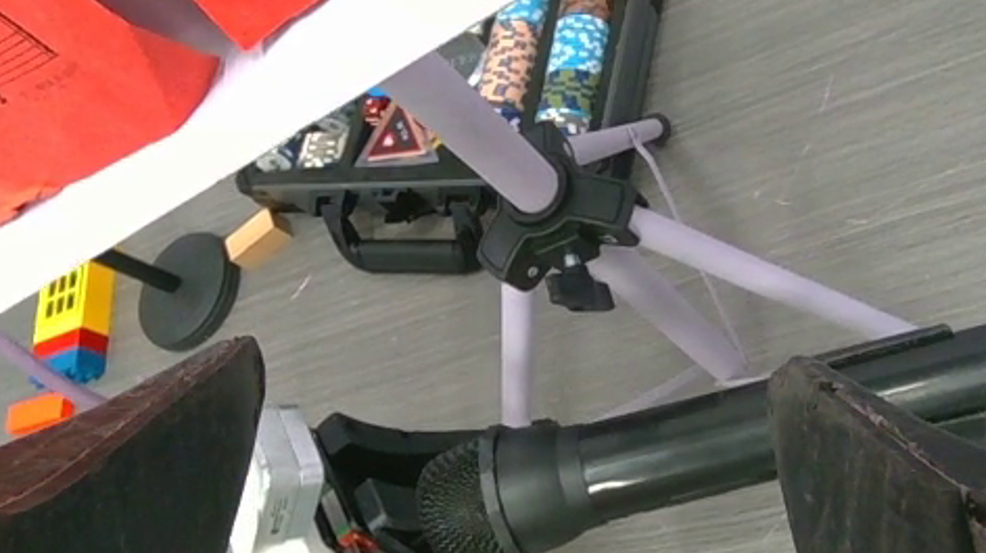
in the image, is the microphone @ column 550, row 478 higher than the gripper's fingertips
No.
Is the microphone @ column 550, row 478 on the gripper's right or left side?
Right.
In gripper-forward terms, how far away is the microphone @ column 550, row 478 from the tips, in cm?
7.7cm.
